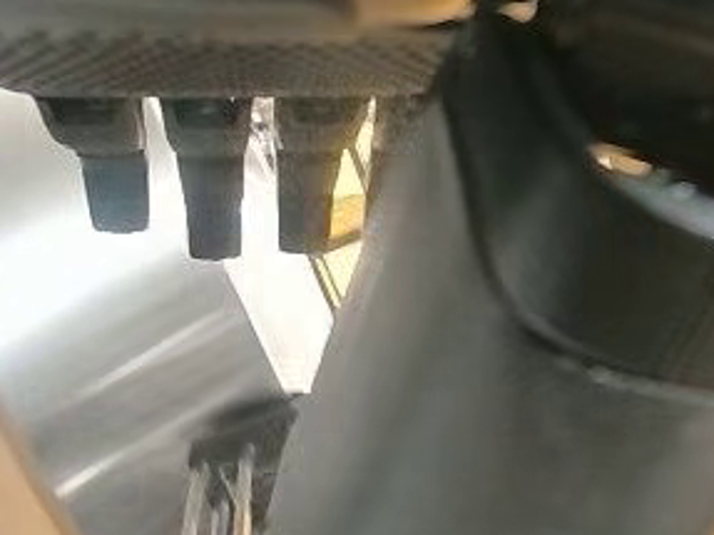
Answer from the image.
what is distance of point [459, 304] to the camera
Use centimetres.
5.5
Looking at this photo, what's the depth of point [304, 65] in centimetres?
8.9
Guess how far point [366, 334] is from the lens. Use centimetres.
6.4
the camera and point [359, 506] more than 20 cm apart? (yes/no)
no
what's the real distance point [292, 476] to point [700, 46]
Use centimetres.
5.3
